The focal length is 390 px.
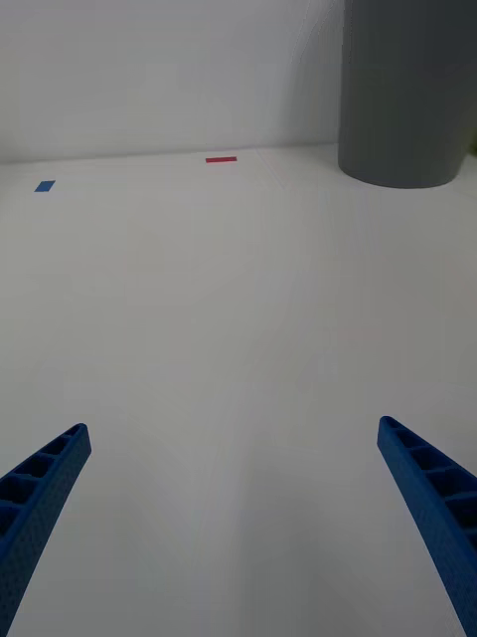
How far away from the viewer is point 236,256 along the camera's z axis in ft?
1.197

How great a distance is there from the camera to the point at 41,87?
521 millimetres

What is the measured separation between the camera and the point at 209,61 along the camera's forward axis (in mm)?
516

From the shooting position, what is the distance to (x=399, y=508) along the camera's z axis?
0.187 meters

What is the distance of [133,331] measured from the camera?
290mm

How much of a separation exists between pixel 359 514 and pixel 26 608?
0.150 metres

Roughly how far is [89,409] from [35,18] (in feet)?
1.672

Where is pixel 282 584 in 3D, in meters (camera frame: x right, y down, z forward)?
(0.019, 0.112, 0.164)

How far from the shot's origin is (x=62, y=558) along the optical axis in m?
0.175

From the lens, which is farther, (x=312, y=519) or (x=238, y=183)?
(x=238, y=183)

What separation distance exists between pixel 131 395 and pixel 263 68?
1.614 feet

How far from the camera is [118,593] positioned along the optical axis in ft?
0.538

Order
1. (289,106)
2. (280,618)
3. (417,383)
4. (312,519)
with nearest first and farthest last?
(280,618)
(312,519)
(417,383)
(289,106)

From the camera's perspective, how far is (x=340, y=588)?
16.2 centimetres

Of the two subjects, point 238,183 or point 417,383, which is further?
point 238,183

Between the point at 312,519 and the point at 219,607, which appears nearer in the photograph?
the point at 219,607

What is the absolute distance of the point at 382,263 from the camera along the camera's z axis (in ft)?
1.143

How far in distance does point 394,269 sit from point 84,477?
28.7 cm

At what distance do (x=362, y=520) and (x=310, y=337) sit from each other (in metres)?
0.125

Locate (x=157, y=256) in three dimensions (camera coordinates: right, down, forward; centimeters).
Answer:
(-7.5, -6.1, 37.0)

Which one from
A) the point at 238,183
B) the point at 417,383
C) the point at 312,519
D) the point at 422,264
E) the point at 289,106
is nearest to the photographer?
the point at 312,519

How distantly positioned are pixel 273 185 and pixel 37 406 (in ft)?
1.230

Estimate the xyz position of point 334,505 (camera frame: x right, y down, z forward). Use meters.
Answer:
(0.047, 0.090, 0.189)
